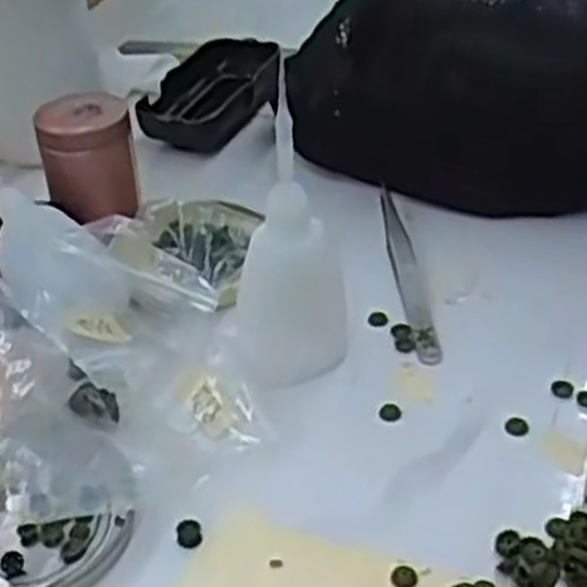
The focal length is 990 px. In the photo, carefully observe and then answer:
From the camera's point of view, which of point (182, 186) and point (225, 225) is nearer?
point (225, 225)

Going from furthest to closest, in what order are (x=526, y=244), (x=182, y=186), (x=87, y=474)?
(x=182, y=186) > (x=526, y=244) > (x=87, y=474)

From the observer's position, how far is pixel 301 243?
1.221 feet

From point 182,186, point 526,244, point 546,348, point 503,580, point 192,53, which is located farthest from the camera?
point 192,53

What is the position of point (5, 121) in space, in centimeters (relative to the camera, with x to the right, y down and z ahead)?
(-16.0, -9.6, 54.3)

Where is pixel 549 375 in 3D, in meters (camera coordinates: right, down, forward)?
(0.100, 0.032, 0.393)

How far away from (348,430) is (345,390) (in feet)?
0.077

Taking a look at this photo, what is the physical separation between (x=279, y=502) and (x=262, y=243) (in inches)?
3.78

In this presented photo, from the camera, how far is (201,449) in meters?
0.361

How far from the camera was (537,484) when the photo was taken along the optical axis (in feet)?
1.154

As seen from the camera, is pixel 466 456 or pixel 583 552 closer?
pixel 583 552

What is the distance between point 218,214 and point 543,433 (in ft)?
0.619

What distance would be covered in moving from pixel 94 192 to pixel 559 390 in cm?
22.9

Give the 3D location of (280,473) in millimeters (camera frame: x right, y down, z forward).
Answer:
(-5, 64, 352)

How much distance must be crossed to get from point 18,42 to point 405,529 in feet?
1.074

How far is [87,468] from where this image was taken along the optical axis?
352 millimetres

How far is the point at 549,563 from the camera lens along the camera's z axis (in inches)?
12.54

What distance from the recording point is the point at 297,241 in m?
0.371

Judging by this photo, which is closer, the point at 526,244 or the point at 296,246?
the point at 296,246

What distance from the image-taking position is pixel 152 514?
338mm

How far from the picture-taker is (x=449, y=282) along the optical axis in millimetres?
442

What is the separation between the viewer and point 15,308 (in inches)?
13.83

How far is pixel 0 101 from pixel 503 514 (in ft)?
1.157
